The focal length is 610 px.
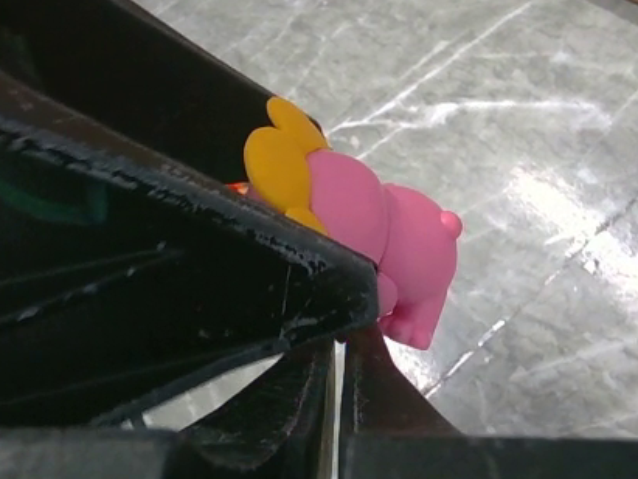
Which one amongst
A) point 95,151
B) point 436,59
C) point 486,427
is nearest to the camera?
point 95,151

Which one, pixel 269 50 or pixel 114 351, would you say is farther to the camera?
pixel 269 50

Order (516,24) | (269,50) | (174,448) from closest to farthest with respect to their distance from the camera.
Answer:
(174,448) → (516,24) → (269,50)

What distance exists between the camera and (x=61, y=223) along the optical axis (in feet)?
0.285

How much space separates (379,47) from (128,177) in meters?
0.317

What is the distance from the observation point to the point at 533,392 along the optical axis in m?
0.254

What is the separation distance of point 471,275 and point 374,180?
0.545ft

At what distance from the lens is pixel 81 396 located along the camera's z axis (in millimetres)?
100

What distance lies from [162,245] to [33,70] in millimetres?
81

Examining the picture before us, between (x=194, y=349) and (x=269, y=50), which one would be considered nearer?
(x=194, y=349)

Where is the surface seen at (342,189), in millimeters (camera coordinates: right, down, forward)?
(5, -11, 130)

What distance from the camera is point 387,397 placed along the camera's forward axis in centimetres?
8.8

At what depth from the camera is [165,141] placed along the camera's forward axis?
161 mm

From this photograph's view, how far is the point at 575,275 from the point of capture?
0.259 m

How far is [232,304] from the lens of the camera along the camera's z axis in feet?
0.330

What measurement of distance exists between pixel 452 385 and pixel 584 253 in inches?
3.31

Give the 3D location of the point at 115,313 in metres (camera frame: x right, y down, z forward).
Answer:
(-0.031, 0.011, 0.096)

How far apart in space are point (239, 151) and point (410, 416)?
102 mm

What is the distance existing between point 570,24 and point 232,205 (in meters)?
0.273

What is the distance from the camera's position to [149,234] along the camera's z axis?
9.1 centimetres

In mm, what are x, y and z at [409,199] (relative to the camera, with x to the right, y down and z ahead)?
(22, -10, 144)

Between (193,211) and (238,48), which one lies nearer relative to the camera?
(193,211)

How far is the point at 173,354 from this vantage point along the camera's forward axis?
0.335ft
